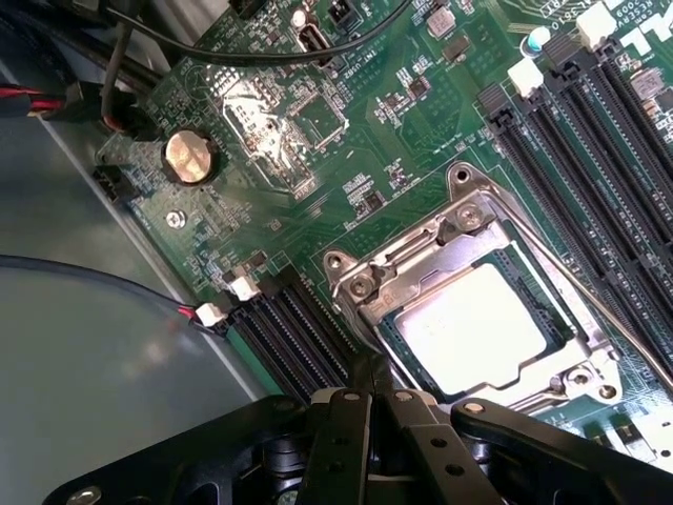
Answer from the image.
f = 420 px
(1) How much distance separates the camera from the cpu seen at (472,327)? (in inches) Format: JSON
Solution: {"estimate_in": 5.9}
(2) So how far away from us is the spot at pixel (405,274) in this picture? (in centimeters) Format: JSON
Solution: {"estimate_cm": 15.1}
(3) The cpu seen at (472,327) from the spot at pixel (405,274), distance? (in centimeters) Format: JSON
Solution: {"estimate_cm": 3.1}
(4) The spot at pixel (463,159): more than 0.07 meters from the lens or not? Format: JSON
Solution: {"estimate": true}
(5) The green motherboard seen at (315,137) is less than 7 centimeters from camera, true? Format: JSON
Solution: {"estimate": false}
